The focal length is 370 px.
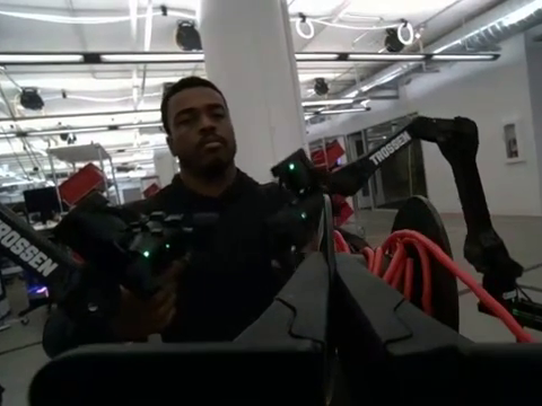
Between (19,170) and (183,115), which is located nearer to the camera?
(183,115)

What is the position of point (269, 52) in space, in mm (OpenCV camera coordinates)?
(-8, -1060, 2583)

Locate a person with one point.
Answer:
[207,227]

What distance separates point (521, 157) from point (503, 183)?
0.41m

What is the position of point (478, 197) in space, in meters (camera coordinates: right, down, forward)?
(0.407, -0.010, 0.686)

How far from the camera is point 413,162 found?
5194 mm

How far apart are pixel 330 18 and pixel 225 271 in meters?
3.76

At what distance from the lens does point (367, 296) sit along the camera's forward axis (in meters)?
0.07

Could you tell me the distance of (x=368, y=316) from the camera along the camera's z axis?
0.227 feet

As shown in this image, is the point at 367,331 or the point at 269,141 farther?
the point at 269,141

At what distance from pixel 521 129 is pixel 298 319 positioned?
18.038 ft

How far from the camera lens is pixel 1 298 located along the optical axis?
359.5cm

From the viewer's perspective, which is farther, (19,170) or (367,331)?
(19,170)

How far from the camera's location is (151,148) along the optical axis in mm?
4581

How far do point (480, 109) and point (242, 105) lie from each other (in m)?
3.81

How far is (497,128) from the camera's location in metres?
4.64

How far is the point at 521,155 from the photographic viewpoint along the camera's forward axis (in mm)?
4474

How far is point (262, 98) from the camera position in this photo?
2557mm
